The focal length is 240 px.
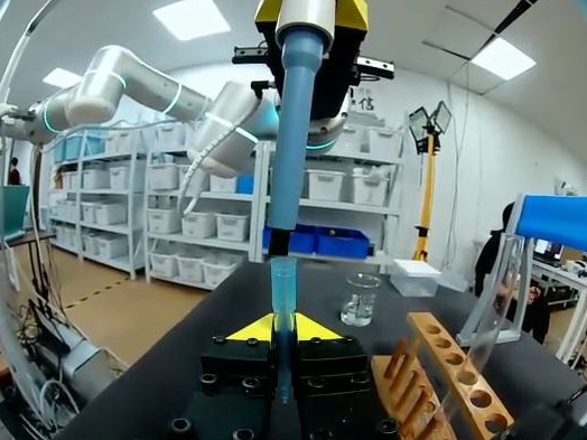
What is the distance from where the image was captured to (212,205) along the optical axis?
2.398 metres

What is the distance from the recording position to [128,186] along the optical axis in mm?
2030

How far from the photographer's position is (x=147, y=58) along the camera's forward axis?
2.044m

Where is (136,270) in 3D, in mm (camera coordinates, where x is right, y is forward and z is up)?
(-1853, 2299, -578)

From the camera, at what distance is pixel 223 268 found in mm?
1944

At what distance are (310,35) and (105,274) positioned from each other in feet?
9.625

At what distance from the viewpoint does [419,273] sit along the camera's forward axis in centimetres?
50.8

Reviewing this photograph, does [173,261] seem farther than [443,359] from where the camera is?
Yes

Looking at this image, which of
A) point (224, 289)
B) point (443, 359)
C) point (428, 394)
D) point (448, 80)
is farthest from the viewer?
point (448, 80)

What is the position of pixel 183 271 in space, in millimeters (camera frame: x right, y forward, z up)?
(-1029, 2003, -474)

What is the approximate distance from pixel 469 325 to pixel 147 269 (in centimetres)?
255.4

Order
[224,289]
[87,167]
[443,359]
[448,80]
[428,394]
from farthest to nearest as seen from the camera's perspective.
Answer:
[87,167]
[448,80]
[224,289]
[443,359]
[428,394]

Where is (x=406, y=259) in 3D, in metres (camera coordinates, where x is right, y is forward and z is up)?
(1.192, 2.278, -0.402)

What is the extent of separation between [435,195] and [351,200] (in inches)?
42.50

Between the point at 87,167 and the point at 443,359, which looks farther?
the point at 87,167

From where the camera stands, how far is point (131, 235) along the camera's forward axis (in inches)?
80.89

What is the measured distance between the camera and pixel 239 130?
1.108 ft

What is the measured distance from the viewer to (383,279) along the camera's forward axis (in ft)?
2.137

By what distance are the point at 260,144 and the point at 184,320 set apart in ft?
5.609

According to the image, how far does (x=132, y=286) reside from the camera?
1.911 metres

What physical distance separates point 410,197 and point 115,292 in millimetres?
3083

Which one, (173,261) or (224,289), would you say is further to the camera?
(173,261)

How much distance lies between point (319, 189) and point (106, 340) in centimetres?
194.3
